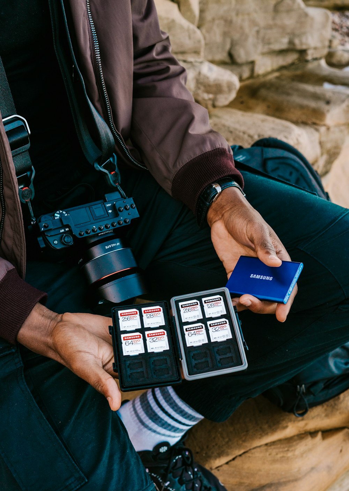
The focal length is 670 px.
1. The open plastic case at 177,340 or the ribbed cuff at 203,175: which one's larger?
open plastic case
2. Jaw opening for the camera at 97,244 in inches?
3.8
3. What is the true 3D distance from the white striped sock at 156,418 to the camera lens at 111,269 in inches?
9.7
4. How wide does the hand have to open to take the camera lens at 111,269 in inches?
3.6
